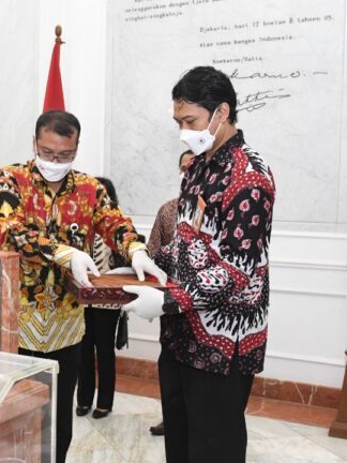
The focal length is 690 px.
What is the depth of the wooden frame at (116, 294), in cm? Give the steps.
Edges: (65, 284), (177, 284)
True size: about 33.9 cm
Apparent size = 177 - 65 = 112 px
Depth = focal length * true size / apparent size = 690 * 33.9 / 112 = 208.8 cm
